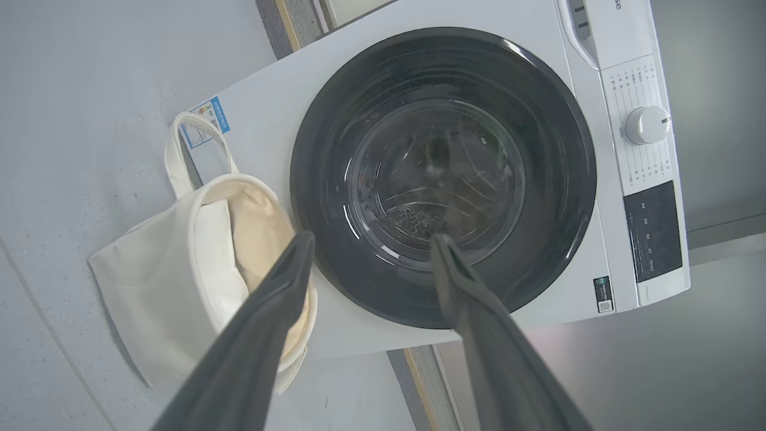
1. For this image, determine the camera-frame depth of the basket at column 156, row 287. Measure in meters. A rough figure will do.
Estimated at 0.37 meters.
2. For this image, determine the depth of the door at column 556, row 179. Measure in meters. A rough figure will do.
It's roughly 0.43 meters from the lens.
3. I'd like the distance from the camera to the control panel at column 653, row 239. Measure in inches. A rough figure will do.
18 inches.
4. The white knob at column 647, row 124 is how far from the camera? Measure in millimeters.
Roughly 406 millimeters from the viewpoint.
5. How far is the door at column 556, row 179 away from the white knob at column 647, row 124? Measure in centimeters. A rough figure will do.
Approximately 15 centimeters.
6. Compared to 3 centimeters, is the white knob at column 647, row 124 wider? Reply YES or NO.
YES
